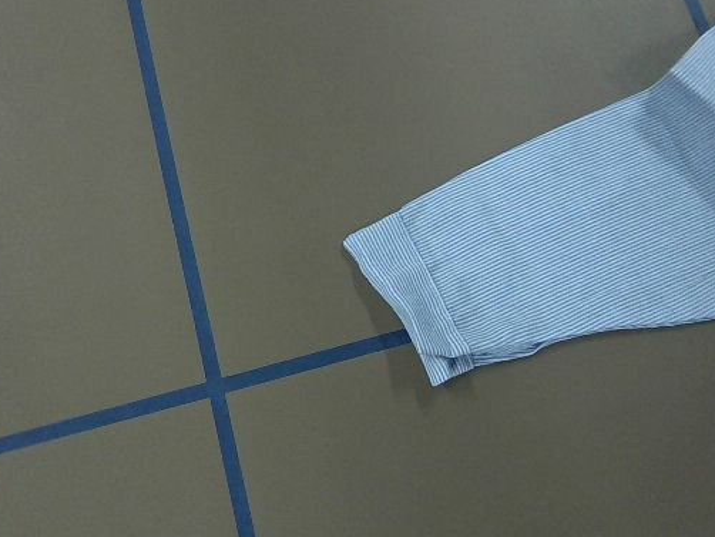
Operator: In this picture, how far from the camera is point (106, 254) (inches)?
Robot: 17.7 in.
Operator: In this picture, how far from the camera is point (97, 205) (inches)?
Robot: 17.9 in.
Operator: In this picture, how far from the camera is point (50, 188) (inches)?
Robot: 18.0 in.
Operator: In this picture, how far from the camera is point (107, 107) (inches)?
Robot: 18.4 in.
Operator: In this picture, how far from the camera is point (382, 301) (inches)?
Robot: 17.4 in.
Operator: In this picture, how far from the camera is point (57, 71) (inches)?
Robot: 18.6 in.
